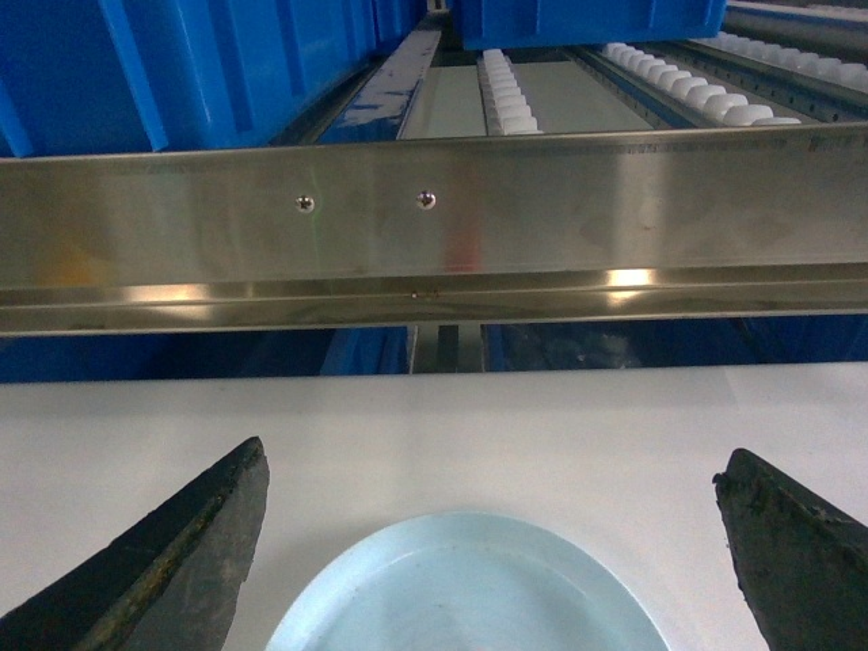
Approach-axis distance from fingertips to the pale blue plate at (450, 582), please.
About 8.9 cm.
